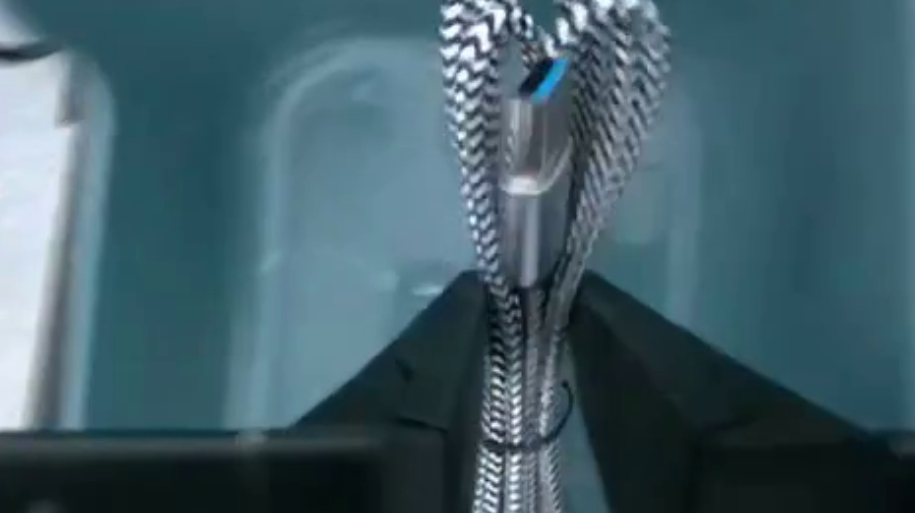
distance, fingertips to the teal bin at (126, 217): 8.6 centimetres
